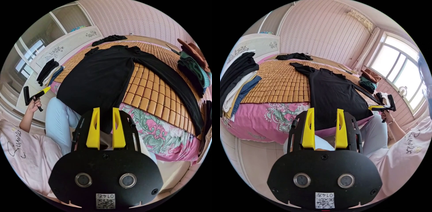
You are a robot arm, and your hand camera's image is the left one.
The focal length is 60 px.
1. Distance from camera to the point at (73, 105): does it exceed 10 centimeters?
Yes
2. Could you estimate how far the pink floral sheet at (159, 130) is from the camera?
13.3 centimeters
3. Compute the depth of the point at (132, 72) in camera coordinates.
23.0 centimeters
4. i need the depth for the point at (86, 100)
26.2 centimeters
